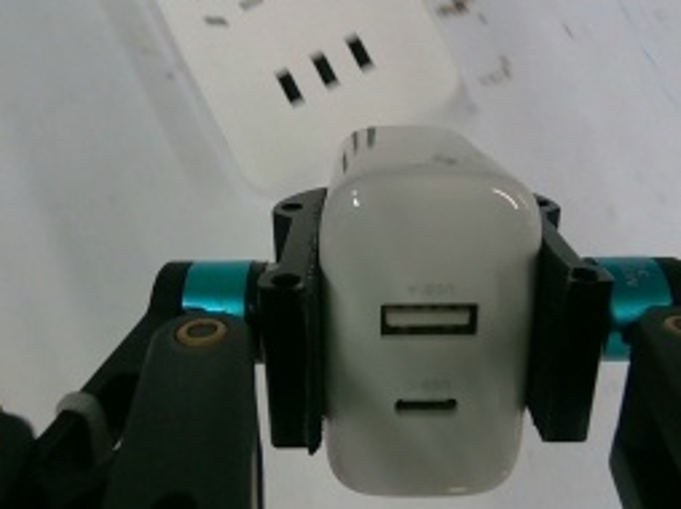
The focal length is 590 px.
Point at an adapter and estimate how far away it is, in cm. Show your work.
Location: (430, 231)
Edges: (325, 312), (532, 312)
Size in pixels = 532 - 325 = 207 px
True size ≈ 3.2 cm
Depth = focal length × true size / size in pixels = 590 × 3.2 / 207 = 9.1 cm
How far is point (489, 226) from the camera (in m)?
0.09
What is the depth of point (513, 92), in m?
0.24
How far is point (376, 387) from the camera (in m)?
0.09
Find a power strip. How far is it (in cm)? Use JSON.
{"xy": [317, 57], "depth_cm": 20.8}
